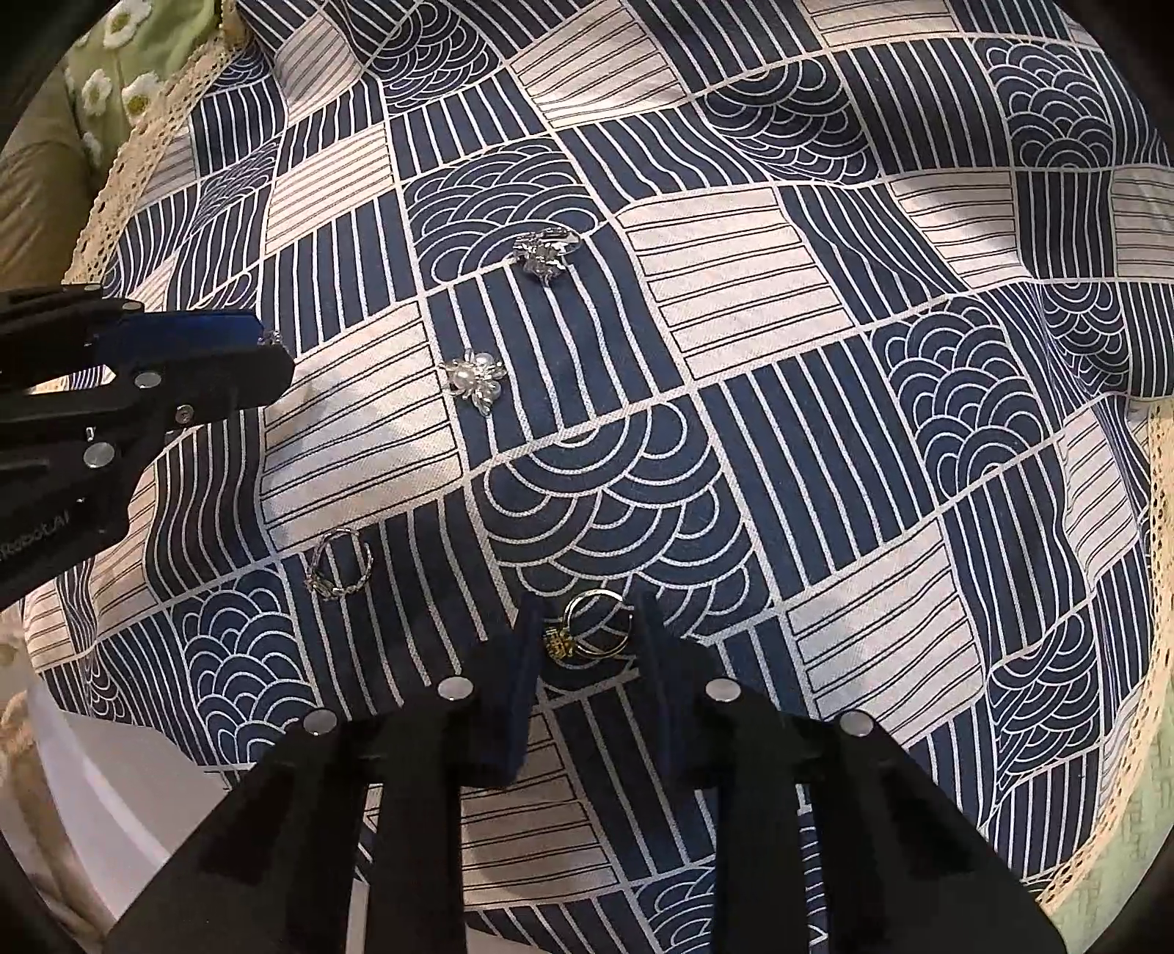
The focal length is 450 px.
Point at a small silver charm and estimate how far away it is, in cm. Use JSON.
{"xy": [475, 376], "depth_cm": 13.4}
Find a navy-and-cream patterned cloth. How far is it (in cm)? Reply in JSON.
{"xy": [850, 336], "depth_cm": 13.6}
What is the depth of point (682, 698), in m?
0.08
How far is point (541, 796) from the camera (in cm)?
11.2
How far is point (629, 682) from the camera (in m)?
0.12
